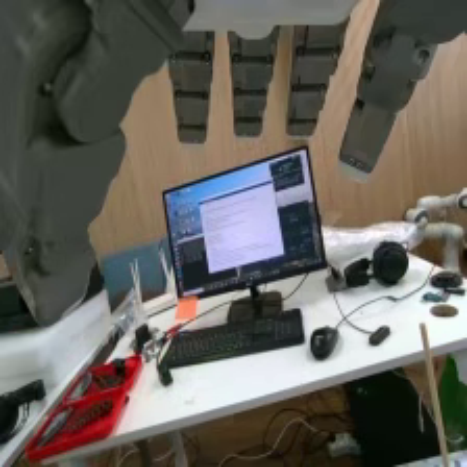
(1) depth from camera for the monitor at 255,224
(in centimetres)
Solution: 99.9 cm
